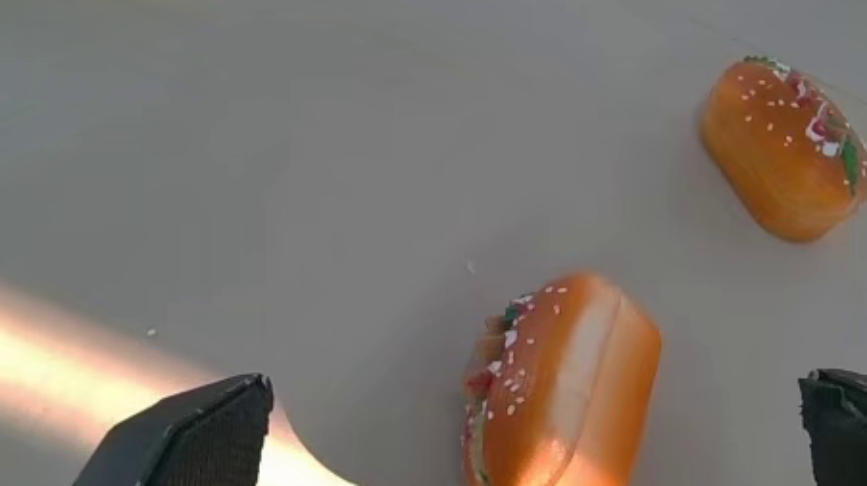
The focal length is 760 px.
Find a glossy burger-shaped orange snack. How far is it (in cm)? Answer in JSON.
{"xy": [562, 367], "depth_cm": 19.6}
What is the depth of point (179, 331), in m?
0.211
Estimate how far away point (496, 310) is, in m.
0.239
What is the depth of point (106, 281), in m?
0.215
